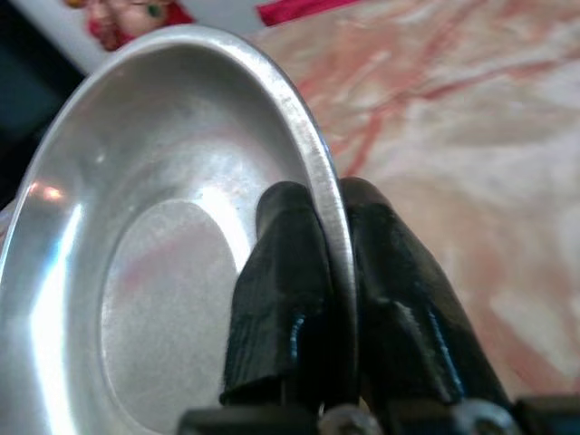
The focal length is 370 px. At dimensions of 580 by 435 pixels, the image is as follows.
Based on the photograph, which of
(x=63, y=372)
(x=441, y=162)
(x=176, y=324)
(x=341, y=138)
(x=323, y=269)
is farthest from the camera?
(x=341, y=138)

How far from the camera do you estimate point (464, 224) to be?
0.593ft

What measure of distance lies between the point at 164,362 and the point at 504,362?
125mm

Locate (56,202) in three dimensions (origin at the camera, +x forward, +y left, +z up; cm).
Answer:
(18.8, 12.1, 0.5)

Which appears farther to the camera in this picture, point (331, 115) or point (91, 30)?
point (91, 30)

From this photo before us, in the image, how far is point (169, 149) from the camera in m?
0.15

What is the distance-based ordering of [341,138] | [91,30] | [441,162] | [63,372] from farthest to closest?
1. [91,30]
2. [341,138]
3. [441,162]
4. [63,372]

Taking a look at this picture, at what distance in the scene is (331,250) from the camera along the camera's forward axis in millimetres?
69

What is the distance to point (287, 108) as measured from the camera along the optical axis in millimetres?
84

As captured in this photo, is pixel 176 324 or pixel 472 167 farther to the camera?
pixel 472 167

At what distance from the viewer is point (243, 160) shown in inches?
5.03

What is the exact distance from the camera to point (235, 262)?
12.2 cm

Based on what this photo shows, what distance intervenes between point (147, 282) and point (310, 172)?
10.6 cm

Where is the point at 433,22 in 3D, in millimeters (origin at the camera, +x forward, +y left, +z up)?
(330, -130, 173)

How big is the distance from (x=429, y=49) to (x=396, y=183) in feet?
0.50

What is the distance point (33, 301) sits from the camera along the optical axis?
18.3cm

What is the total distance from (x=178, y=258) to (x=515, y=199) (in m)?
0.16

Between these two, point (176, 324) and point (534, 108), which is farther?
point (534, 108)

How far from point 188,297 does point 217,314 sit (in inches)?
0.64

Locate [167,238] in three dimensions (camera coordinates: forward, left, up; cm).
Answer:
(15.0, 5.1, -1.1)

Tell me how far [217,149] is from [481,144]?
15.6 cm

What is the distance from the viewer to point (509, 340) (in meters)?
0.14

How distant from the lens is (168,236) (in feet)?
0.49
